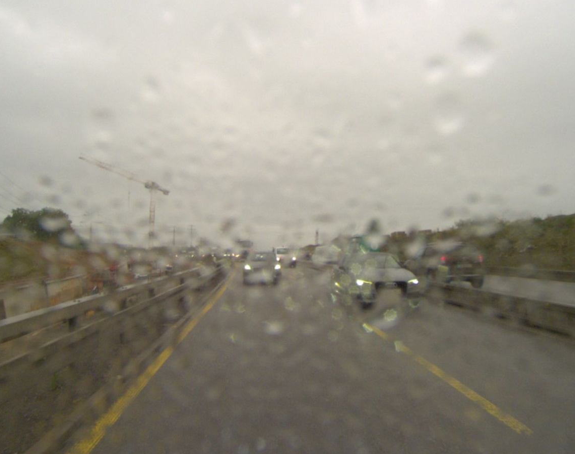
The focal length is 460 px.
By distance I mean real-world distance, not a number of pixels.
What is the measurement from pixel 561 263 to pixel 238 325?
1018 inches

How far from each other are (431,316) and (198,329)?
5.44 metres

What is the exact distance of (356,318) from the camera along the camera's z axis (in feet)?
35.8

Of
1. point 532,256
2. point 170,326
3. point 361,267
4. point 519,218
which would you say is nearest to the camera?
point 170,326

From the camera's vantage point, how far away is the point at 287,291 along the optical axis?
1783 centimetres

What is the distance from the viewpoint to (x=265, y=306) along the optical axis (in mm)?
13116

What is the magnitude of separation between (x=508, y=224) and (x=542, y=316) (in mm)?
39416

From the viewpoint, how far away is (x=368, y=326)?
9.70 metres

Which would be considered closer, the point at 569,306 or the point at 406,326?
the point at 406,326

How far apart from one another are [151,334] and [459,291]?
775 centimetres

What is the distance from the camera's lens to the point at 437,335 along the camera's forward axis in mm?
8586

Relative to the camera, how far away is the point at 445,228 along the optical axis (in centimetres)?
5800

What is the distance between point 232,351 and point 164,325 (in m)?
2.86

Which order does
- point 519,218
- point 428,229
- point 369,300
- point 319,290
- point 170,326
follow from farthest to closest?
point 428,229 → point 519,218 → point 319,290 → point 369,300 → point 170,326

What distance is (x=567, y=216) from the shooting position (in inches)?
1474

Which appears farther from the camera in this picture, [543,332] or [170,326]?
[170,326]

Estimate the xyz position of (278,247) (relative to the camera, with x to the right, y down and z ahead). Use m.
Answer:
(-1.01, 1.97, 43.56)

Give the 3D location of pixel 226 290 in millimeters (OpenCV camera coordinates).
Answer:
(-2511, 2605, 18457)

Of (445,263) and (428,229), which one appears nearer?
(445,263)

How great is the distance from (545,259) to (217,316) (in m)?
26.9

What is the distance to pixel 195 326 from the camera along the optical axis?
981cm

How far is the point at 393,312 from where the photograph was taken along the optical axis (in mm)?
11707

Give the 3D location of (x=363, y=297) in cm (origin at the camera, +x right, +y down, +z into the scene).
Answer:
(193, 186, 1207)
